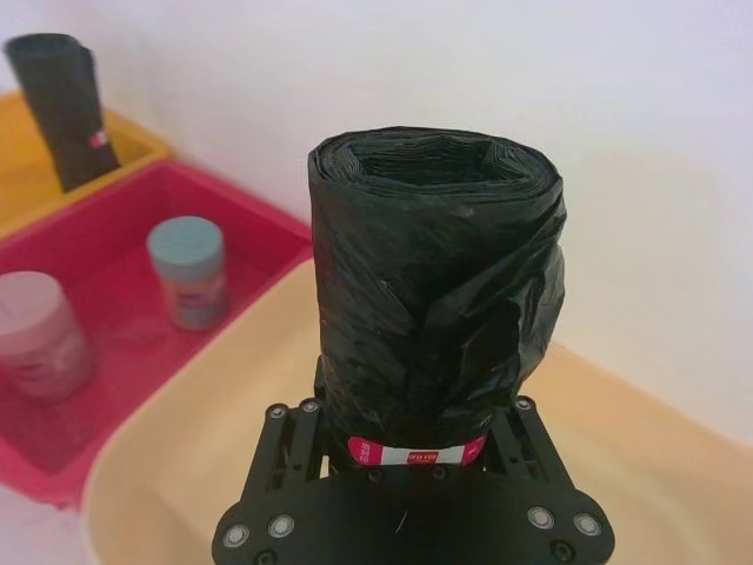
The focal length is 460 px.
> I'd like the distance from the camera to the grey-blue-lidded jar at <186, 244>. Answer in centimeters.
31.8cm
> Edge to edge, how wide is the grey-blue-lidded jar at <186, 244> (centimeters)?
4.3cm
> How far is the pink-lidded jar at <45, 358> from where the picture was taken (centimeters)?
27.7cm
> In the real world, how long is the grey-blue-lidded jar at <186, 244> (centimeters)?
8.9cm
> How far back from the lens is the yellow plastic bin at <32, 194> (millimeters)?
439mm
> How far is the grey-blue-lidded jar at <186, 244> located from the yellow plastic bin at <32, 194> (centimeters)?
24.1cm
